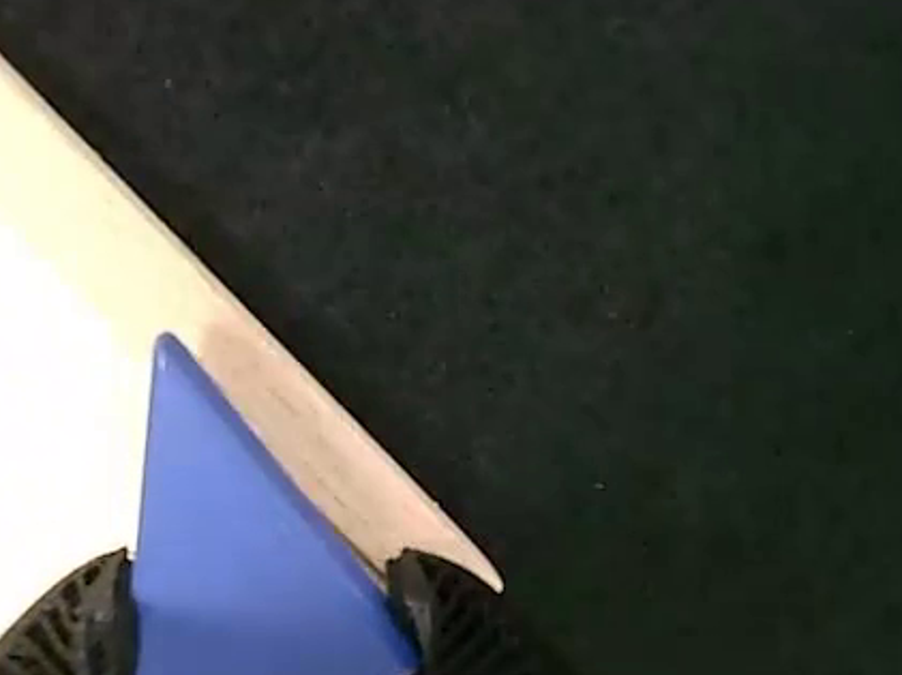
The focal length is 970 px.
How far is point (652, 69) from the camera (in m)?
0.122
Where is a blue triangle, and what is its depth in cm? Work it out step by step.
Location: (271, 635)
Edge pixels: (134, 590), (386, 610)
Span in pixels = √((386 − 134)² + (610 − 590)²) = 253 px
True span ≈ 3.2 cm
Distance = focal length × true span ÷ span in pixels = 970 × 3.2 ÷ 253 = 12.3 cm
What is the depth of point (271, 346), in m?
0.126
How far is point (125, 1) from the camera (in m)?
0.115
